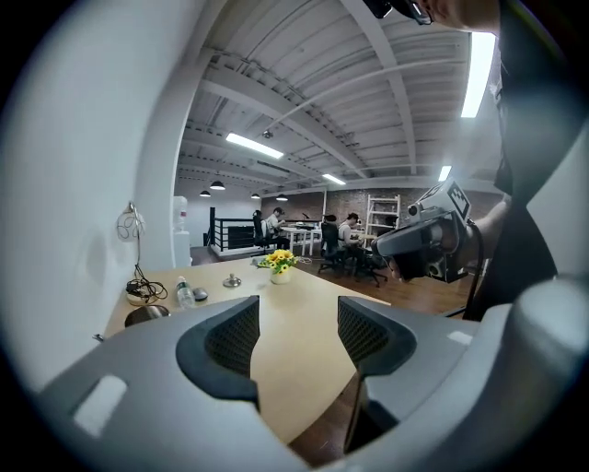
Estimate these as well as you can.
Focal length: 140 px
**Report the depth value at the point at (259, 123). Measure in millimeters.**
About 2335 mm.

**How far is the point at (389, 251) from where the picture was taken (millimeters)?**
About 156 mm.

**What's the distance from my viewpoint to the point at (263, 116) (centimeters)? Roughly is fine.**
About 213 cm.

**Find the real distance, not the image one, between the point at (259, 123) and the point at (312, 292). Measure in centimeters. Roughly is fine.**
About 314 cm.

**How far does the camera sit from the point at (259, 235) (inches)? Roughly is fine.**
About 125 in.

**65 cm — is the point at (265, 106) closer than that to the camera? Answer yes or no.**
No.

